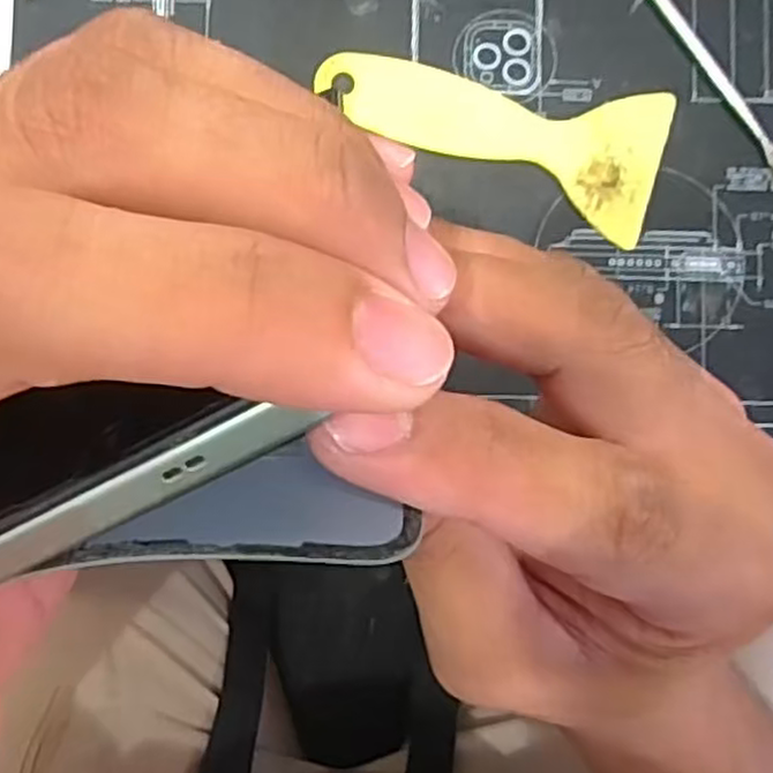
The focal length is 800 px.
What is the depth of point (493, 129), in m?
0.282
